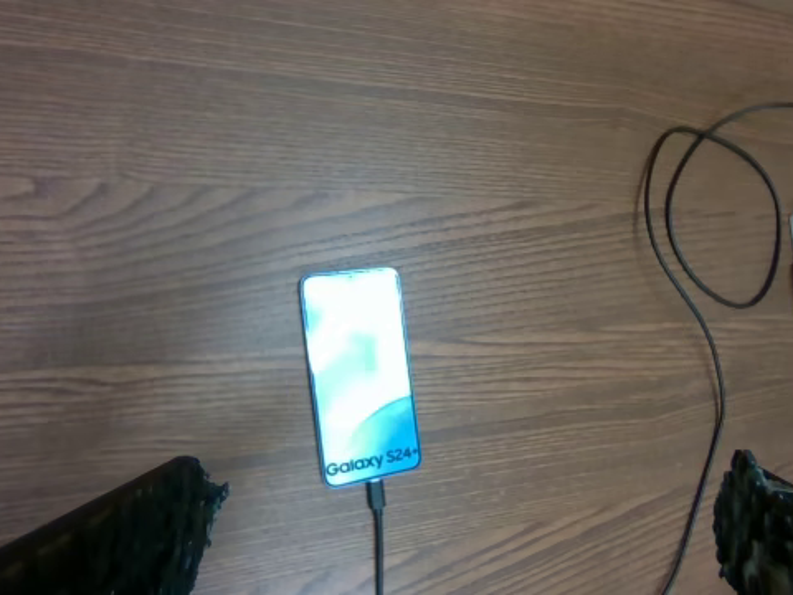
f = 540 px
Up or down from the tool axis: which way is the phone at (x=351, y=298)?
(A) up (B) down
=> (B)
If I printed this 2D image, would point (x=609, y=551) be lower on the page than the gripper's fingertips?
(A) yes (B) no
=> (A)
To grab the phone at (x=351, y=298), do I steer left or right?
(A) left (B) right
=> (A)
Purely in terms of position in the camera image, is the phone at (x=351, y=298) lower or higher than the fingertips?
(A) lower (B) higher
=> (B)
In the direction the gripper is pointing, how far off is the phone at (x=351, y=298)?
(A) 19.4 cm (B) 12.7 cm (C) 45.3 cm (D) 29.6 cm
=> (D)
